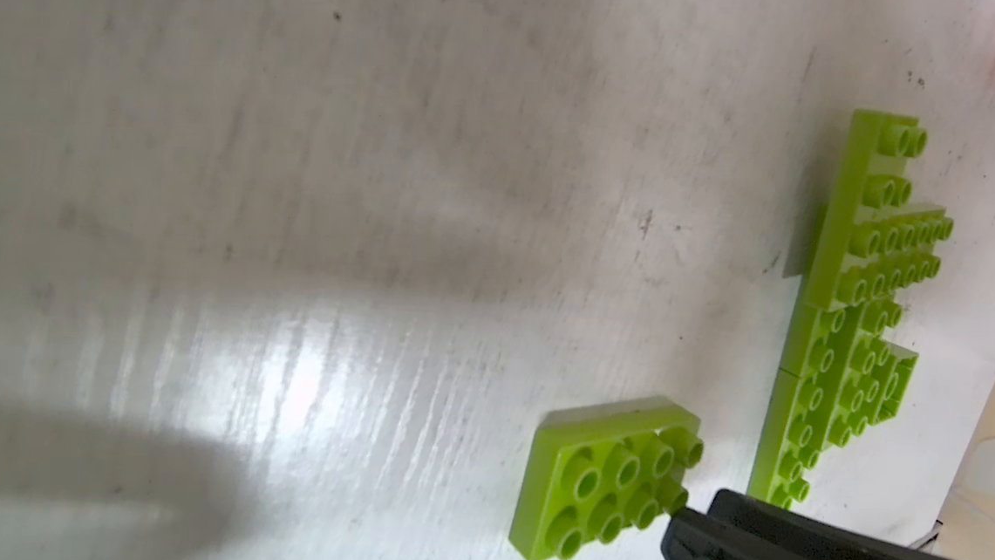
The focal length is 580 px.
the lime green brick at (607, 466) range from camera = 16 cm
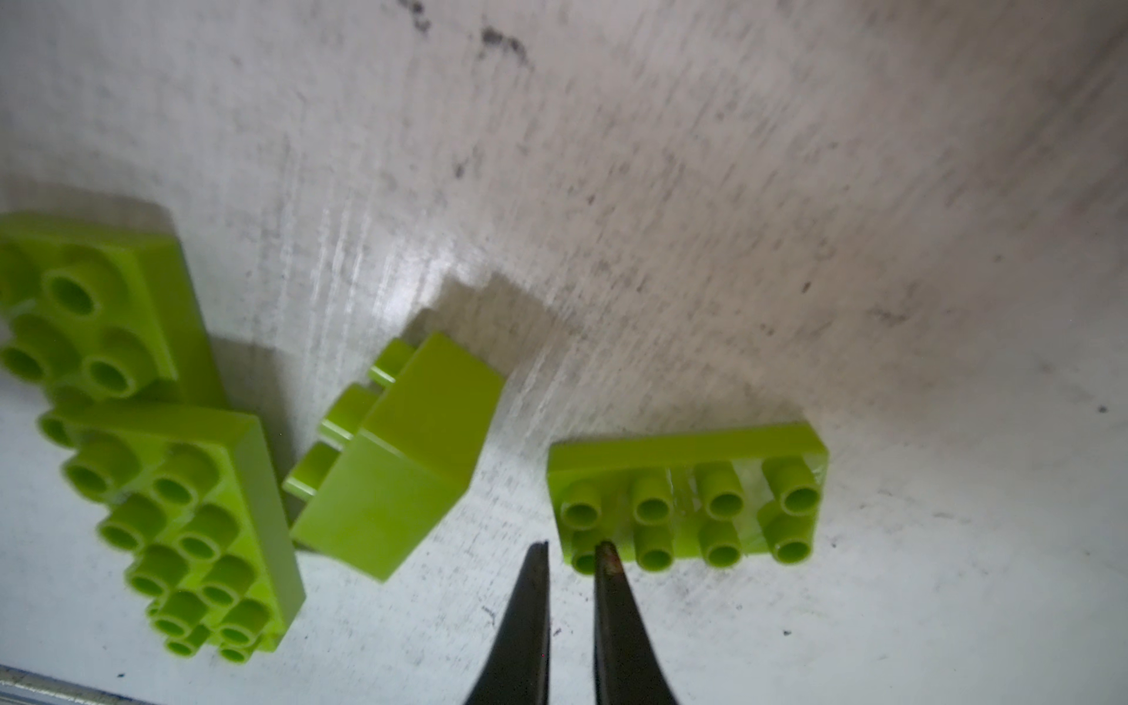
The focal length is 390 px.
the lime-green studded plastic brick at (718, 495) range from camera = 9 cm
